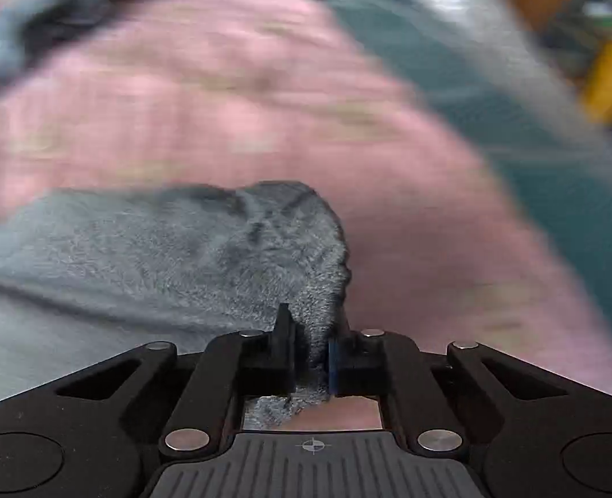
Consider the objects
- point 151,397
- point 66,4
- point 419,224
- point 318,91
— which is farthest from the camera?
point 66,4

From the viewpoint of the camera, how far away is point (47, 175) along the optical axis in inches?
10.43

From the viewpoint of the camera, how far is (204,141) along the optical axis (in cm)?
28.6

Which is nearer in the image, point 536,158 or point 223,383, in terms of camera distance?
point 223,383

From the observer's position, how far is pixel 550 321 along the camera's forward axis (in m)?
0.221

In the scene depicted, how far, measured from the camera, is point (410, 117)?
309mm

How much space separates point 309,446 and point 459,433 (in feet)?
0.076

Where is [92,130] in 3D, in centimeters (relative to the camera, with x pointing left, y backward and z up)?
(16.6, -29.0, 8.8)

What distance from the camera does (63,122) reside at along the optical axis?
0.294 meters

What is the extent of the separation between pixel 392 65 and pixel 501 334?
0.254 meters

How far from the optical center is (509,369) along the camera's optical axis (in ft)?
0.257

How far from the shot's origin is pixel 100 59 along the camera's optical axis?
341mm

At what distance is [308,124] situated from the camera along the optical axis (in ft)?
0.979

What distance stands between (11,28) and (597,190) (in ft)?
2.124

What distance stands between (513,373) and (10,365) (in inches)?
8.56

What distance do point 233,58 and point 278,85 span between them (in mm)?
59

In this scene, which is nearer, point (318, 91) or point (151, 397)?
point (151, 397)

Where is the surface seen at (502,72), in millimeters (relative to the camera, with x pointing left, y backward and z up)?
(-202, -376, 177)

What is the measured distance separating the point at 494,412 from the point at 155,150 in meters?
0.274

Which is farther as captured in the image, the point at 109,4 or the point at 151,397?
the point at 109,4

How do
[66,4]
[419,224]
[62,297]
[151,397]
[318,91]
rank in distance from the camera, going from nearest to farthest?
[151,397] → [62,297] → [419,224] → [318,91] → [66,4]

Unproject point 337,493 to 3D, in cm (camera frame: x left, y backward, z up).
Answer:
(-0.4, -4.8, -3.2)

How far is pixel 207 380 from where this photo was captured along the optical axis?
7.6cm
